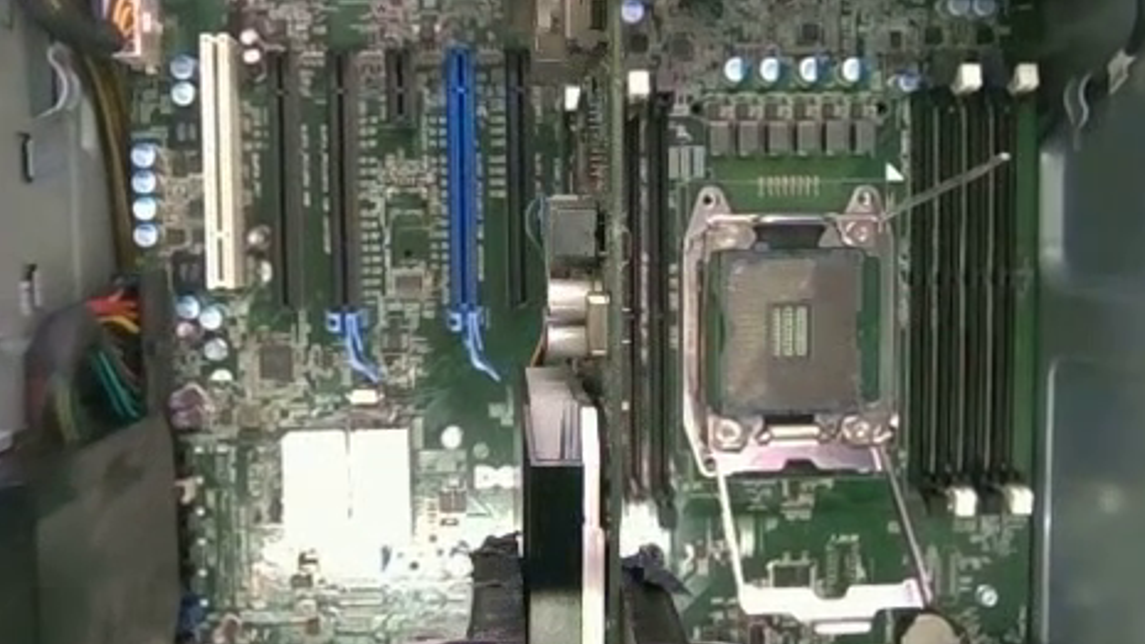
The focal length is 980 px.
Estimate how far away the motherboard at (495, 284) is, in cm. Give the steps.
Physical size ≈ 30.7 cm
Edge pixels: (171, 284), (1032, 284)
Size in the image = 1032 - 171 = 861 px
Depth = focal length · physical size / size in the image = 980 · 30.7 / 861 = 34.9 cm
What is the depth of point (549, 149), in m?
0.34
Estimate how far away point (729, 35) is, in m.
0.34
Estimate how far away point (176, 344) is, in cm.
33.8
